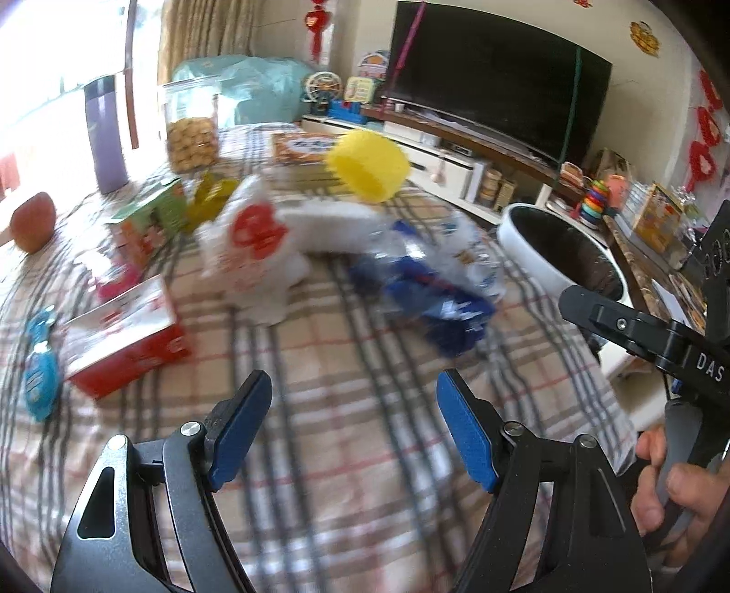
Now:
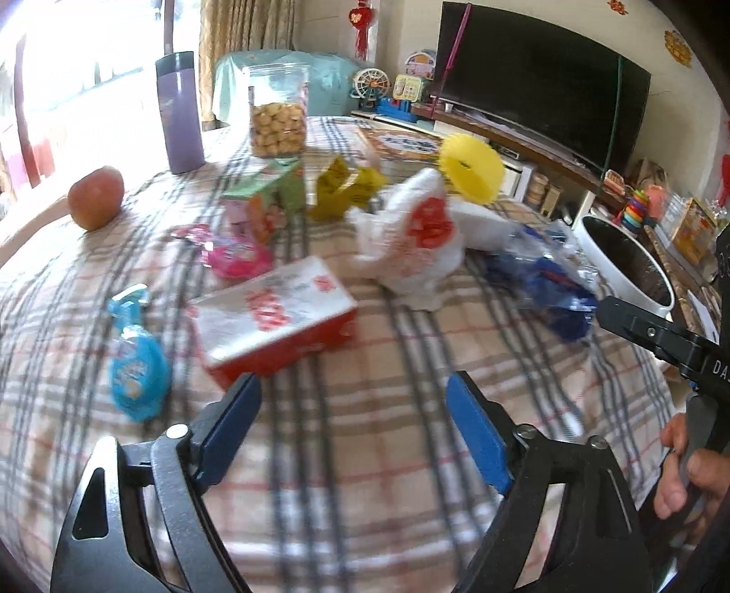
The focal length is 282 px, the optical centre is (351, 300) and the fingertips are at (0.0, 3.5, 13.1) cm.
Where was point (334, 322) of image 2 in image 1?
[158, 339]
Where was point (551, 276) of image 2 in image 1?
[418, 278]
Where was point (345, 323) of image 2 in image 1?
[173, 339]
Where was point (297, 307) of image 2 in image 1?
[132, 325]
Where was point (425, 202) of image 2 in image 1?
[245, 211]
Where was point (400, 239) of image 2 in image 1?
[229, 252]
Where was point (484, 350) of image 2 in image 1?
[326, 367]
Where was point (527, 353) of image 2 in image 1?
[388, 370]
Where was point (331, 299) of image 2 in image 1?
[156, 318]
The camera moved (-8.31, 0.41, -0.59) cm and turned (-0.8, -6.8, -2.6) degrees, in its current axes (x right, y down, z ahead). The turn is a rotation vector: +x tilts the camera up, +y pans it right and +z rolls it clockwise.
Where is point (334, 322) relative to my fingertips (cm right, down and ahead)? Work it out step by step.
Same point in image 1: (158, 339)
Lens distortion: too large to triangulate
Estimated depth ≈ 14.6 cm
Right of the camera = (x − centre x) × depth ÷ focal length = (334 − 351) × 14.6 ÷ 282 = -0.9 cm
Down from the camera = (y − centre y) × depth ÷ focal length = (322 − 300) × 14.6 ÷ 282 = 1.1 cm
From the fingertips = (right, down, depth) − fingertips = (-0.9, 1.1, 14.6) − (0.0, 3.5, 13.1) = (-0.9, -2.4, 1.5) cm
Is that point where the fingertips would close? no
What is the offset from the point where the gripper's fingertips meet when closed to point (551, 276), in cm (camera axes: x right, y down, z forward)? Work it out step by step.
Same point in image 1: (418, 278)
Lens distortion: too large to triangulate
Estimated depth ≈ 16.1 cm
Right of the camera ≈ 14.1 cm
Down from the camera ≈ -1.7 cm
From the fingertips = (right, down, depth) − fingertips = (14.1, -1.7, 16.1) − (0.0, 3.5, 13.1) = (14.1, -5.2, 3.0) cm
Is that point where the fingertips would close? no
